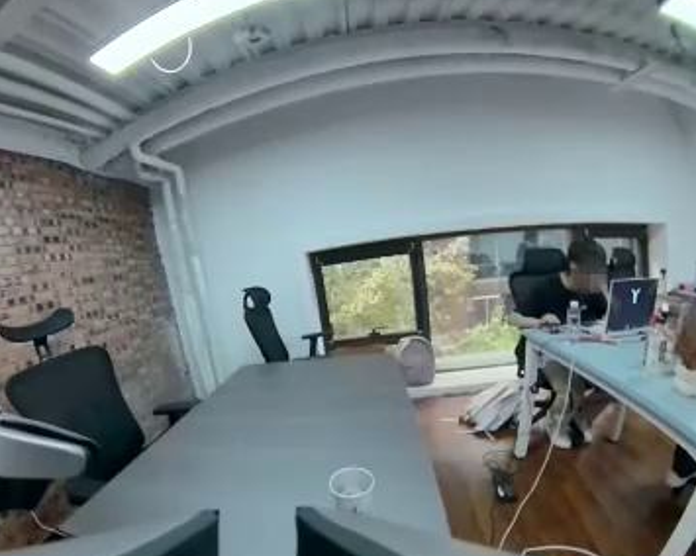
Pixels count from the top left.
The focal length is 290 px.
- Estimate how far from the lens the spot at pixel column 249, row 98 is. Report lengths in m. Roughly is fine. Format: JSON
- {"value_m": 1.93}
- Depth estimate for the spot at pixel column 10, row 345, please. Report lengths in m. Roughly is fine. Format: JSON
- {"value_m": 0.86}
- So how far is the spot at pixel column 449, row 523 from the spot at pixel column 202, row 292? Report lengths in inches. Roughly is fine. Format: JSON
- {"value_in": 91}
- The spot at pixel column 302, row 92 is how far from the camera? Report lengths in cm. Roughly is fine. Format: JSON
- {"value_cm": 194}
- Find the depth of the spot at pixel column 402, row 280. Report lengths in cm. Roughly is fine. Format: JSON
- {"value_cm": 268}
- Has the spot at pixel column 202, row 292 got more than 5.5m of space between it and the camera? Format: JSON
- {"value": false}
